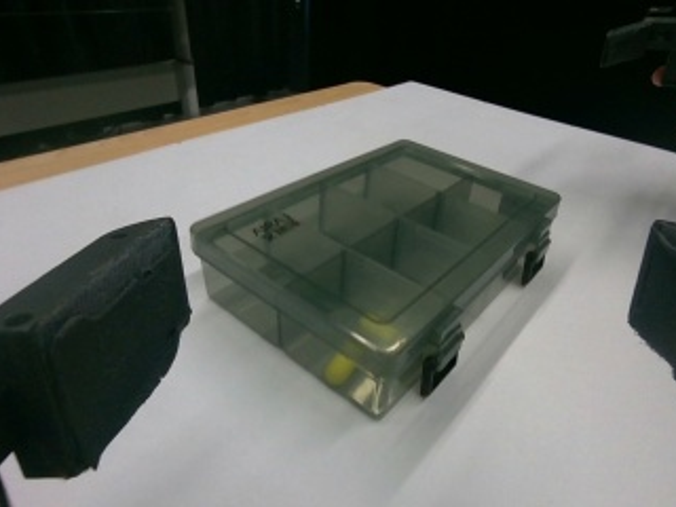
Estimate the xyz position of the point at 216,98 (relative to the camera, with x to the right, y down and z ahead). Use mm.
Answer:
(-465, -601, 1814)

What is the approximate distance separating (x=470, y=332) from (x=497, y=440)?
0.068 metres

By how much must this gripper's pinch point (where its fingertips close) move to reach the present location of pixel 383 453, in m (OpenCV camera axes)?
(0.006, 0.089, 0.085)

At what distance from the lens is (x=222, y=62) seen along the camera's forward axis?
69.09 inches

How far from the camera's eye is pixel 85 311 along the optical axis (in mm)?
66

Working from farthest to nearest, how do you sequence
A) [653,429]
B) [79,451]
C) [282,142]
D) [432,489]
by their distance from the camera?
[282,142], [653,429], [432,489], [79,451]

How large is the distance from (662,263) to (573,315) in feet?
0.707

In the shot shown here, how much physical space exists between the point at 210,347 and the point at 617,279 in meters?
0.266

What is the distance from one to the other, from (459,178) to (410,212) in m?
0.077

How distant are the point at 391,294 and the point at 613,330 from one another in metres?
0.141

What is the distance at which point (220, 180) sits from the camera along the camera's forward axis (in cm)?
39.0

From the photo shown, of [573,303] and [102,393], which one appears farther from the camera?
[573,303]

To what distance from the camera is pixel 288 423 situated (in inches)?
8.01

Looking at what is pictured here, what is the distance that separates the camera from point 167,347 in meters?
0.084

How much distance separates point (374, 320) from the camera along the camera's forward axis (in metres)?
0.192

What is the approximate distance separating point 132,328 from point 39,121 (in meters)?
1.719

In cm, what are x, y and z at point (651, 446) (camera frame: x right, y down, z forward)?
(14.2, 8.8, 19.5)

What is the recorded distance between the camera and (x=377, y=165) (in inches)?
13.28

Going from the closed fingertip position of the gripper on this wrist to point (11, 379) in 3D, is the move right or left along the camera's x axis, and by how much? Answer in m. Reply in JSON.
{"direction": "left", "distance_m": 0.054}

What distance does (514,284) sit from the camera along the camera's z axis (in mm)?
291

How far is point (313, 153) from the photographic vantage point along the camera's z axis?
1.475 feet

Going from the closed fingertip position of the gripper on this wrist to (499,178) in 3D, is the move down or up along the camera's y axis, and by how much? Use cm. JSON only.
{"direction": "up", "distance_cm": 5.0}

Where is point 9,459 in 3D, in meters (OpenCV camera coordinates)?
(-0.126, 0.079, 0.186)

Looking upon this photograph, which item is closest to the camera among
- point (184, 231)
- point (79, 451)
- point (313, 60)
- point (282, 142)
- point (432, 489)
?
point (79, 451)

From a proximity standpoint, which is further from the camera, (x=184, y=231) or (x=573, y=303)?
(x=184, y=231)

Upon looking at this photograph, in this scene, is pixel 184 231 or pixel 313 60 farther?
pixel 313 60

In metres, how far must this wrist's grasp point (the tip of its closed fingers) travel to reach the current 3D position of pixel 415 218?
0.188
